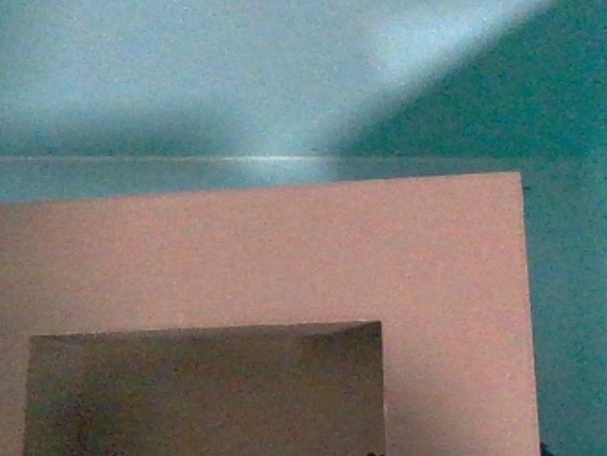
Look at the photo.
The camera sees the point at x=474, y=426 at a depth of 0.084 meters.
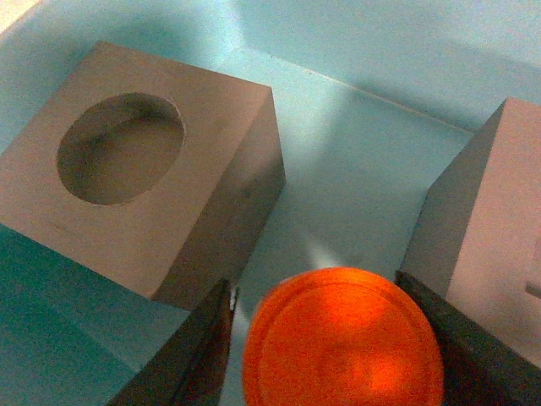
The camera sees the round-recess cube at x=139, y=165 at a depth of 0.136 meters.
